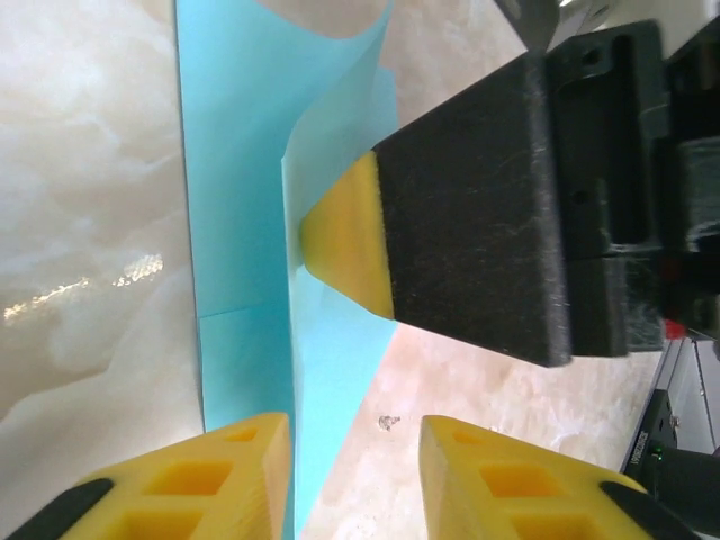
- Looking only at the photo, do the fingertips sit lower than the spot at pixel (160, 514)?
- no
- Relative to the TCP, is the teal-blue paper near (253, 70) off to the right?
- no
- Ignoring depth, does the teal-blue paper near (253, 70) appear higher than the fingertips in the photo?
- yes
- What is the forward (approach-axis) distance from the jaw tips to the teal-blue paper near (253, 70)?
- 3.4 inches
